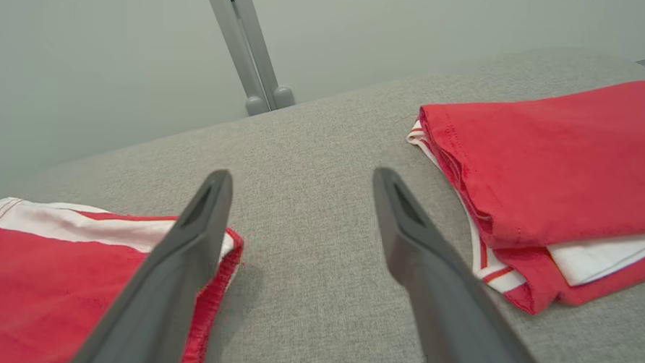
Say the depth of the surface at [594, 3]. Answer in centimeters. 66.8 centimeters
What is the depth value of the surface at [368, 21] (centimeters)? 63.8 centimeters
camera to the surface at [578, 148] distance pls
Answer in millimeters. 239 millimeters
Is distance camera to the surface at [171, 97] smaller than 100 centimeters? yes
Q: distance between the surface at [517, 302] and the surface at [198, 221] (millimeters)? 175 millimeters
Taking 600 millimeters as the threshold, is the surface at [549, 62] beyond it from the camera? no
